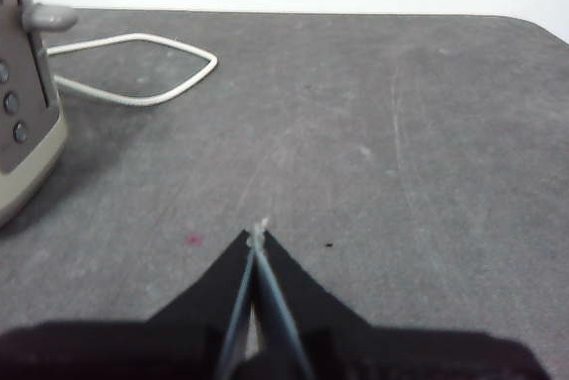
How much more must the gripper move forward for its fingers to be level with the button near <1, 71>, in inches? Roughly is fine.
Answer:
6 in
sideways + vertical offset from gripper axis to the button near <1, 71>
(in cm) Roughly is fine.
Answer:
left 15 cm, then up 2 cm
